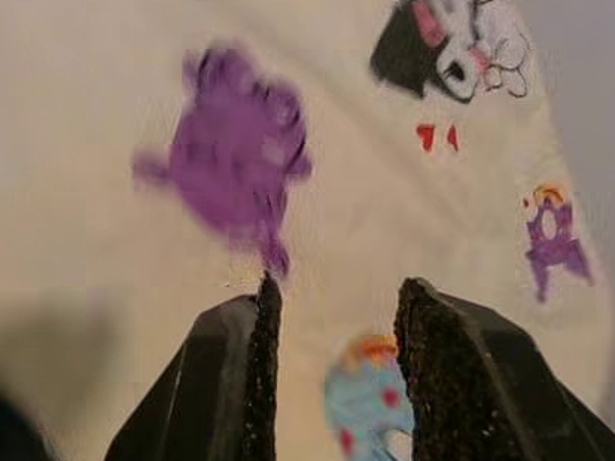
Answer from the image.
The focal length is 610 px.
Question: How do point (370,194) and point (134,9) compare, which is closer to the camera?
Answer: point (134,9)

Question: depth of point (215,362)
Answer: ~2.9 inches

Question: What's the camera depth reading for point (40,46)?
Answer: ~8.4 inches

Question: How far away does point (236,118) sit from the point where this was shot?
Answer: ~11.3 inches

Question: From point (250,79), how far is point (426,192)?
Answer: ~7.1 inches

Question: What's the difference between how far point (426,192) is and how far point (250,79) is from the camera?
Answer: ~5.3 inches

